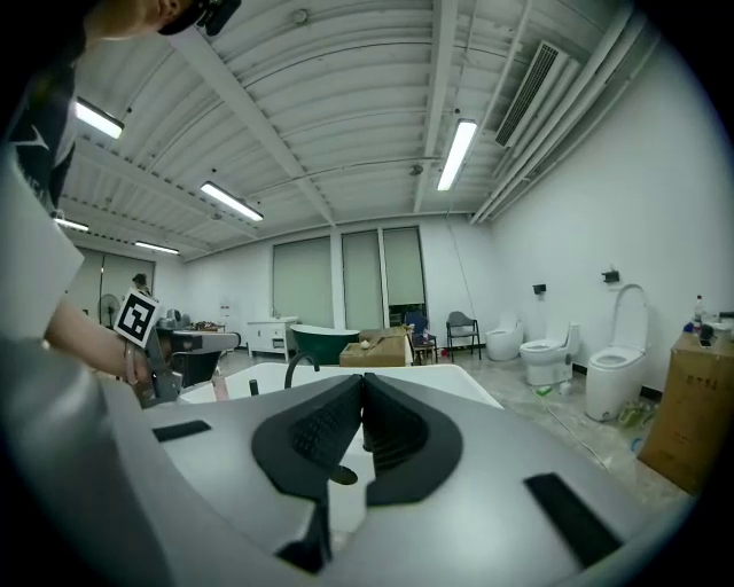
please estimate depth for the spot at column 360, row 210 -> 3.484 meters
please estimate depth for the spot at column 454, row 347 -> 3.166 meters
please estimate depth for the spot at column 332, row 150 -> 1.897 meters
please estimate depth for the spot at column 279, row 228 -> 3.744 meters
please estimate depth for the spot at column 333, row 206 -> 3.309 meters
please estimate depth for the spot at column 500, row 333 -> 2.388 meters
